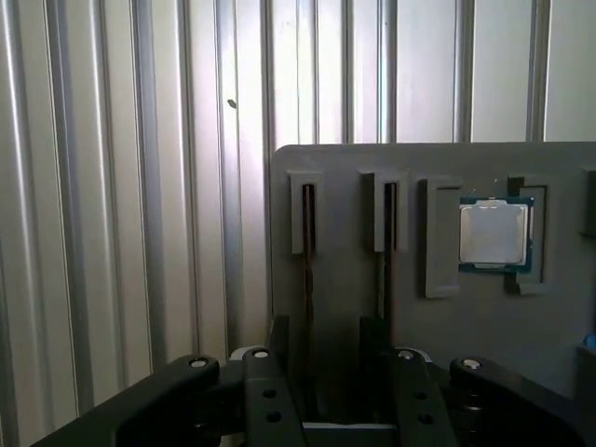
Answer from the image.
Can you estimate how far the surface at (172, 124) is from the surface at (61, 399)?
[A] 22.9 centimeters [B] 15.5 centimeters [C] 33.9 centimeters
[B] 15.5 centimeters
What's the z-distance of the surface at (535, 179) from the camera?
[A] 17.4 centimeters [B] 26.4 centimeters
[A] 17.4 centimeters
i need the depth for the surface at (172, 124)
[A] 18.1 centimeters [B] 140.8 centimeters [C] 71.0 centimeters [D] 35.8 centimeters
[A] 18.1 centimeters
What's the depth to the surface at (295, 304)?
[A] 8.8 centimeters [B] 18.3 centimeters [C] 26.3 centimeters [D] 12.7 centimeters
[B] 18.3 centimeters
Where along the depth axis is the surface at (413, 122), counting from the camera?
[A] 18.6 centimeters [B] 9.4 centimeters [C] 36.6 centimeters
[A] 18.6 centimeters
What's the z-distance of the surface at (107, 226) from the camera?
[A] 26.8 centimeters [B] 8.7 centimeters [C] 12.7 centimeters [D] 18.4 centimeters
[D] 18.4 centimeters
